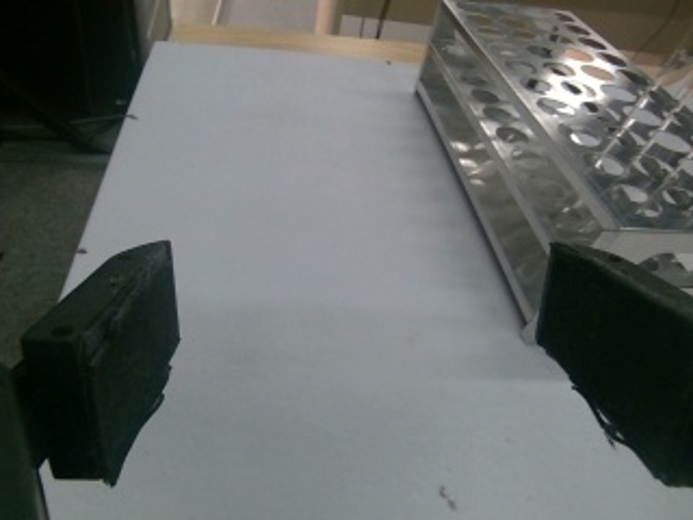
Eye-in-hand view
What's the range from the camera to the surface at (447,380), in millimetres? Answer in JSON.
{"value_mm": 204}
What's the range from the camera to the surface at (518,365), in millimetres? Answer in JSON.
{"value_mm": 217}
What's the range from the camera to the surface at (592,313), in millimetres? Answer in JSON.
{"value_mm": 90}
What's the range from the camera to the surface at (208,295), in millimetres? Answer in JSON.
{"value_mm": 211}
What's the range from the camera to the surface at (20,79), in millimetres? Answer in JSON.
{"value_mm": 1246}
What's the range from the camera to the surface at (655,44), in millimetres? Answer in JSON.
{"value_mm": 1603}
